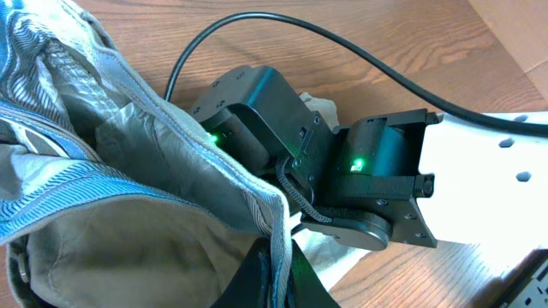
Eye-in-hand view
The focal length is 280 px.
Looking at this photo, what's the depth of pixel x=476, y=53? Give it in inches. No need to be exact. 26 inches or so.
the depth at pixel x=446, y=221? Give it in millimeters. It's about 146 millimeters away.
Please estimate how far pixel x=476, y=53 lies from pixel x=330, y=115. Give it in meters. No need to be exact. Looks like 0.50 meters.
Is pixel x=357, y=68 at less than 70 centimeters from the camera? Yes.
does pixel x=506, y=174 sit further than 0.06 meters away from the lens Yes.
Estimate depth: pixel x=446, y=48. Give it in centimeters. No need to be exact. Roughly 63 centimeters.
